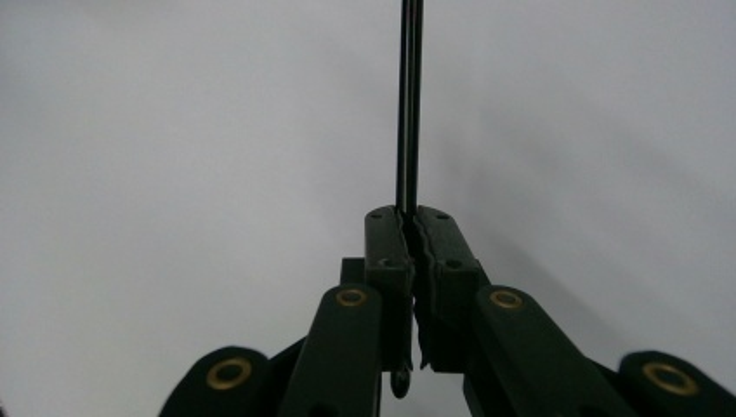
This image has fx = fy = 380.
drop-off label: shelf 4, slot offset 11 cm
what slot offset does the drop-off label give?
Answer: 11 cm
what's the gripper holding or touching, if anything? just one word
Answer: rod
Depth to the point at (200, 191), please. In mm, please. Number only.
Answer: 177
How far does the point at (170, 285) lie from the point of view of this shot in mm? Number only.
Answer: 165
Between the point at (261, 306) and the slim handle located at (408, 105), which is further from where the shot was taken?
Answer: point at (261, 306)
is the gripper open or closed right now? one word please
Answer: closed
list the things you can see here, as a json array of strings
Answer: ["black gripper", "thin black rod", "plain pale grey background"]
